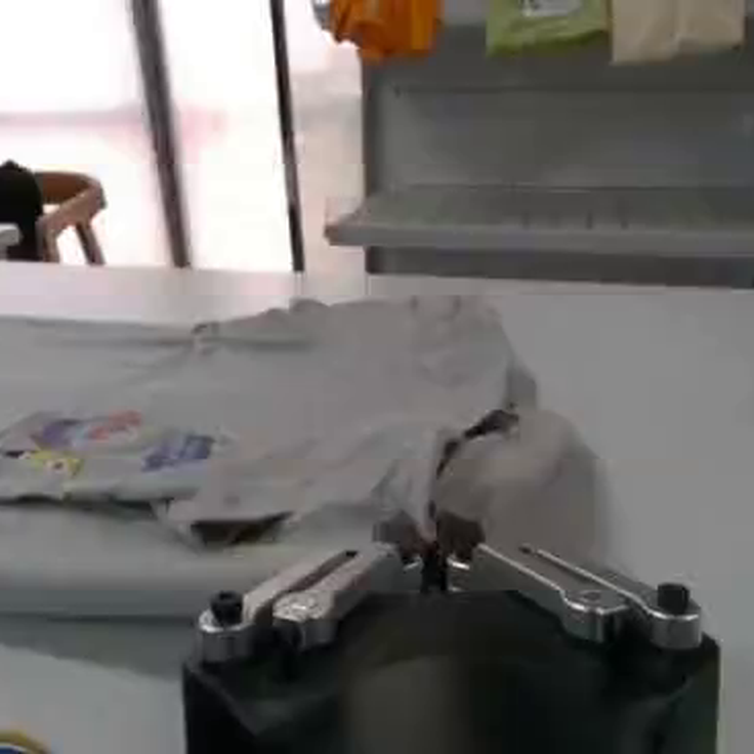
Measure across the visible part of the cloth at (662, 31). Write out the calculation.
Physical span ≈ 18.8 cm
Edge pixels: (613, 31), (742, 31)
Apparent span = 742 - 613 = 129 px
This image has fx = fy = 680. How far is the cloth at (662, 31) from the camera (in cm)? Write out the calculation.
Distance = focal length · physical span / apparent span = 680 · 18.8 / 129 = 99.1 cm
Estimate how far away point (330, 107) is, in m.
1.683
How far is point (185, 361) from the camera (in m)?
0.502
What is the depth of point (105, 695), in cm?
23.4
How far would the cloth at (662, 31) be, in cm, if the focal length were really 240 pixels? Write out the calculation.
Distance = focal length · physical span / apparent span = 240 · 18.8 / 129 = 35.0 cm
